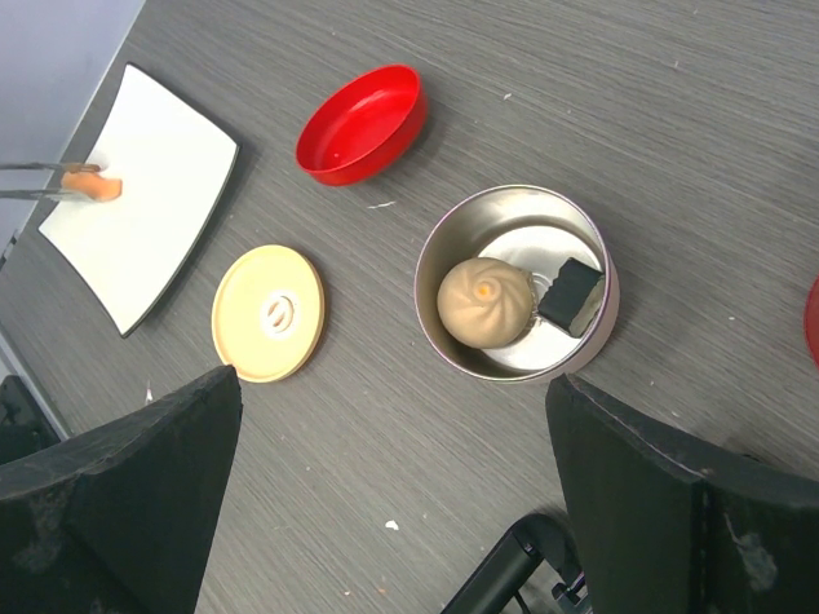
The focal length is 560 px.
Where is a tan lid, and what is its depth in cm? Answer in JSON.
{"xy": [268, 314], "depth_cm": 46.8}
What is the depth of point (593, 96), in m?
0.38
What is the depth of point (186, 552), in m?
0.11
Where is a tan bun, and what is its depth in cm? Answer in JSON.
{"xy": [486, 301], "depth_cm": 34.1}
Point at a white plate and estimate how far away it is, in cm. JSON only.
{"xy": [146, 208], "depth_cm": 55.7}
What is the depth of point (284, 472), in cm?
45.0
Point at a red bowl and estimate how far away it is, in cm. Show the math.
Location: (361, 126)
Edge pixels: (306, 171), (421, 84)
Span in the image = √((421 − 306)² + (171 − 84)²) = 144 px
Actual span ≈ 11.1 cm
Distance = focal length × actual span / span in the image = 560 × 11.1 / 144 = 43.2 cm
